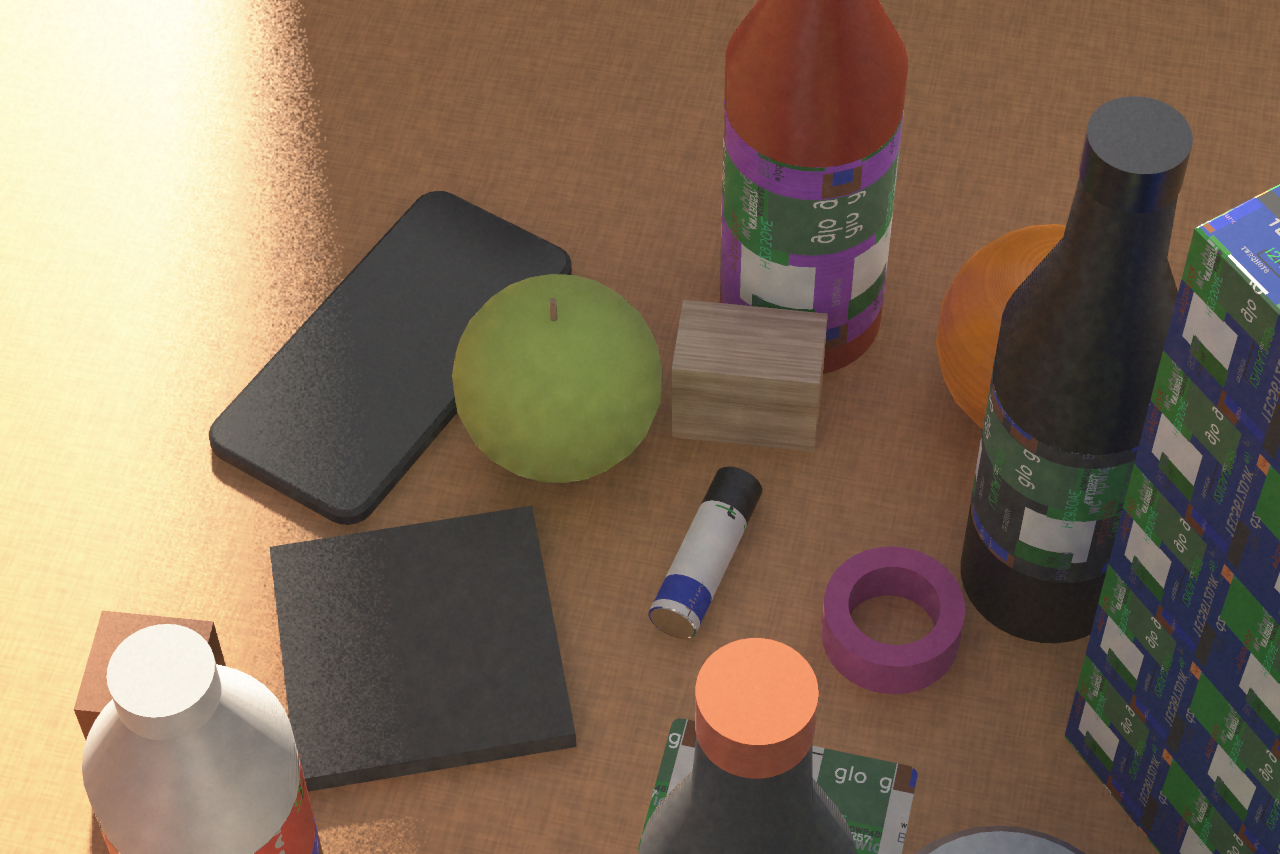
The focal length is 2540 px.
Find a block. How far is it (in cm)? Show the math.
Location: (748, 375)
Edges: (672, 368), (821, 382)
Size in the image = √((821 − 672)² + (382 − 368)²) = 150 px
Actual size ≈ 5.4 cm
Depth = focal length × actual size / size in the image = 2540 × 5.4 / 150 = 91.4 cm
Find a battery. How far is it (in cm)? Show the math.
Location: (705, 553)
Edges: (667, 633), (745, 471)
Size in the image = √((745 − 667)² + (633 − 471)²) = 180 px
Actual size ≈ 6.7 cm
Depth = focal length × actual size / size in the image = 2540 × 6.7 / 180 = 94.5 cm
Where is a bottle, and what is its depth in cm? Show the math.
Location: (193, 756)
Edges: (87, 739), (293, 739)
Size in the image = 293 − 87 = 206 px
Actual size ≈ 5.9 cm
Depth = focal length × actual size / size in the image = 2540 × 5.9 / 206 = 72.7 cm
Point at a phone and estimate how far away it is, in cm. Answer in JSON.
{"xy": [377, 360], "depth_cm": 96.0}
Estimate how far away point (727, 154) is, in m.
0.895
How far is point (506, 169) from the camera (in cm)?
102.6
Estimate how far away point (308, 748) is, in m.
0.861
